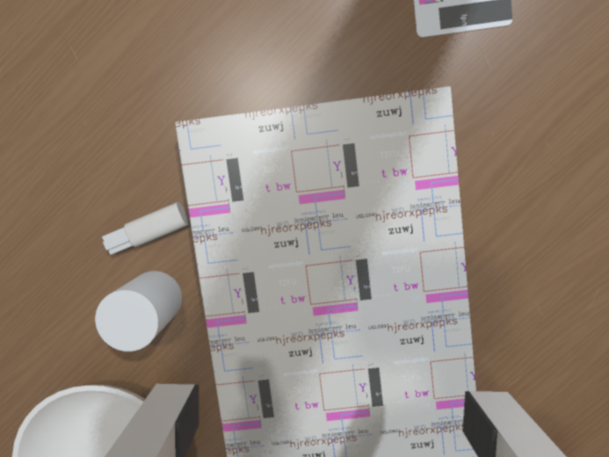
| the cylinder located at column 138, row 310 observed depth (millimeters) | 251 |
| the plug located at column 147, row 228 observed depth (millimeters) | 280 |
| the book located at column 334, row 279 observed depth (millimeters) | 266 |
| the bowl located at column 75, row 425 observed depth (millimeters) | 305 |
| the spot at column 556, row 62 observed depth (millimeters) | 273 |
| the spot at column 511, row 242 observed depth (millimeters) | 287 |
